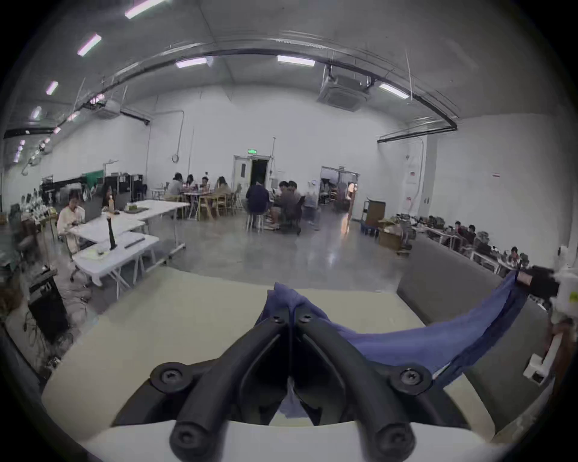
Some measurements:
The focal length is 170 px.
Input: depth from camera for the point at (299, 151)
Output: about 20.8 feet
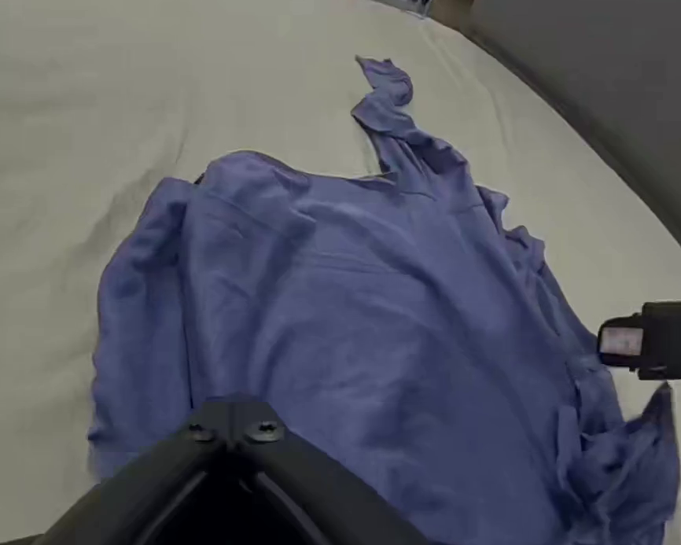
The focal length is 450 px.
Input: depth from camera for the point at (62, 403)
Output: about 0.7 feet
